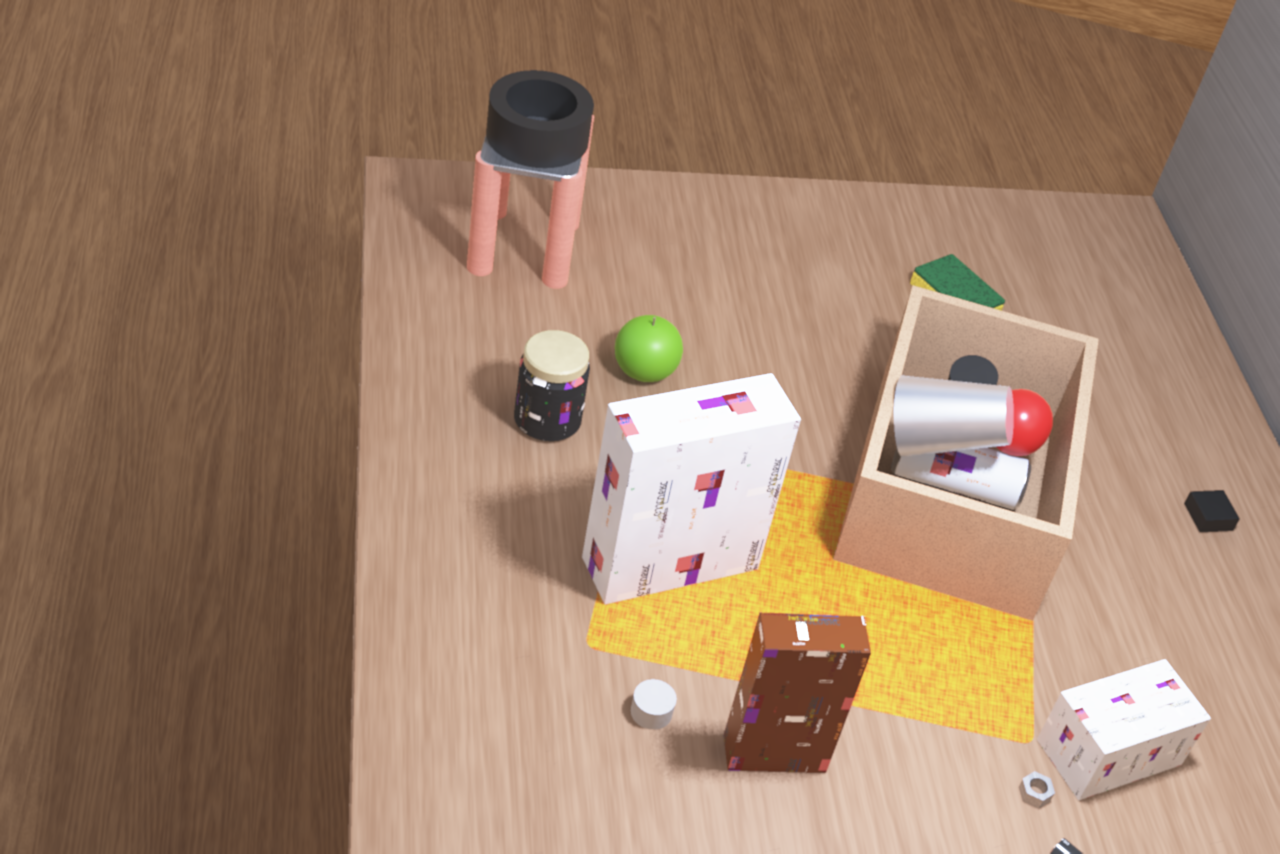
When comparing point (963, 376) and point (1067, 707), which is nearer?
point (1067, 707)

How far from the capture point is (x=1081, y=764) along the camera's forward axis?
1.476 metres

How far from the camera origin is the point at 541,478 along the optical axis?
167.9 centimetres

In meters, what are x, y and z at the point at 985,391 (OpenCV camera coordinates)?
(0.334, -0.034, 1.632)

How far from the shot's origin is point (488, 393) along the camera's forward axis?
1.754 meters

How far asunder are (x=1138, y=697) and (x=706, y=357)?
597 millimetres

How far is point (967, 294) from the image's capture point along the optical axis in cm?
193.9

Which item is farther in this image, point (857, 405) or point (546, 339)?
point (857, 405)

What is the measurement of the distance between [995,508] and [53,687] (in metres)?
1.287

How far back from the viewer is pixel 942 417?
1.632 meters

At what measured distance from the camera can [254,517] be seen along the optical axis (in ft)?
8.019

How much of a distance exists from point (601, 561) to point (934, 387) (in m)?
0.371

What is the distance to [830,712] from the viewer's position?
1.411 metres

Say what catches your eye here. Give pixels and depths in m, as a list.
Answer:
- box (795, 692): 1.387 m

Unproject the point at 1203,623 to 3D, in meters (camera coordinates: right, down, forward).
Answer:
(0.554, 0.193, 1.662)

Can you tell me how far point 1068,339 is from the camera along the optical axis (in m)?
1.759

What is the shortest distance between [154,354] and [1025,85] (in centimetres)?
192.2

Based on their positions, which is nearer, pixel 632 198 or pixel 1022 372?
pixel 1022 372
